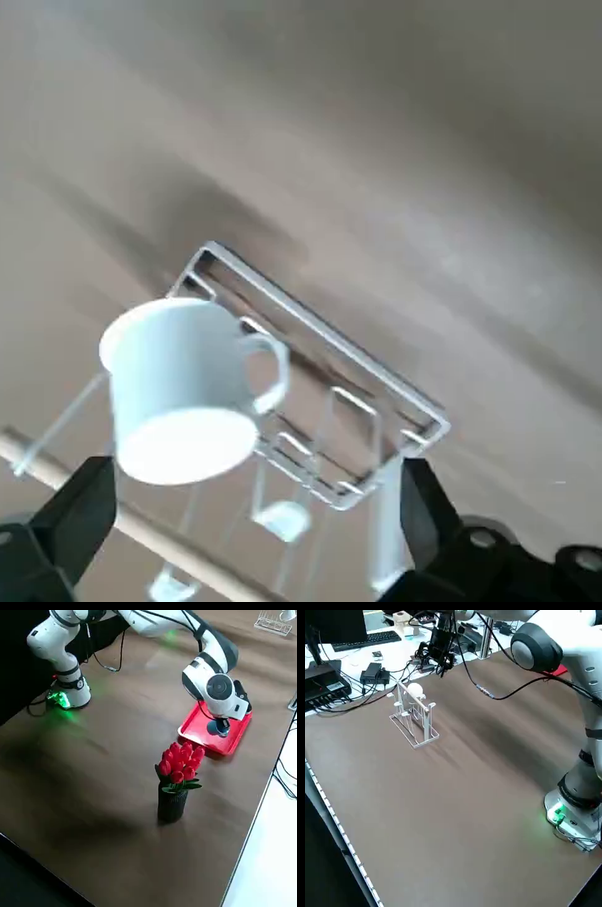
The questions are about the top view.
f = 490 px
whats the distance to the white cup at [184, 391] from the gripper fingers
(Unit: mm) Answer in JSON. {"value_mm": 69}
